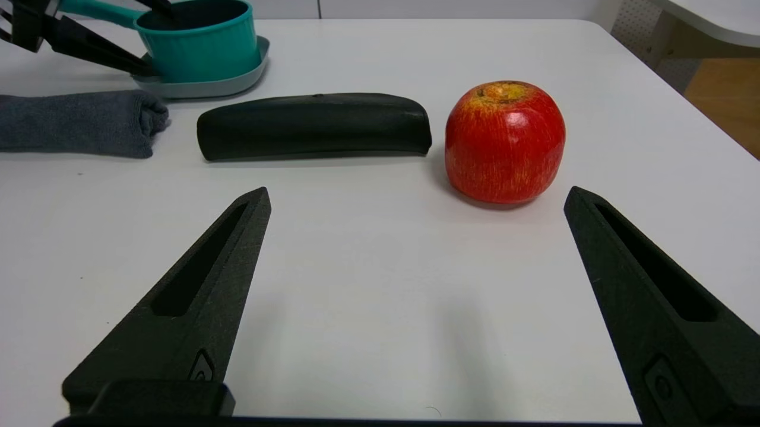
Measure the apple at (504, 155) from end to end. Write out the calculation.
True size ≈ 8.0 cm
Endpoints: (502, 204), (508, 81)
Size in pixels = sqrt((508 - 502)^2 + (204 - 81)^2) = 123 px
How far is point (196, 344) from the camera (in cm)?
7.1
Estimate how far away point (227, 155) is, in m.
0.302
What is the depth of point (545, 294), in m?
0.217
